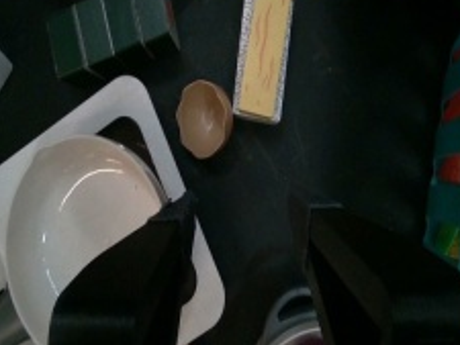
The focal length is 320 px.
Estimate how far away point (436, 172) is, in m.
0.234
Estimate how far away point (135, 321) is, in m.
0.073
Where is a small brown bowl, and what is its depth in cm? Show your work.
Position in the image: (205, 115)
Edges: (176, 119), (232, 119)
Size in the image = 232 - 176 = 56 px
True size: about 4.4 cm
Distance from the camera = focal length * true size / size in the image = 320 * 4.4 / 56 = 25.1 cm
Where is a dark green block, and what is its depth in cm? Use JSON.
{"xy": [111, 23], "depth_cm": 23.3}
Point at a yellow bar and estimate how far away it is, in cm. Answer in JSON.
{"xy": [264, 47], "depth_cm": 23.2}
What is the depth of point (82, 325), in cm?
7.2
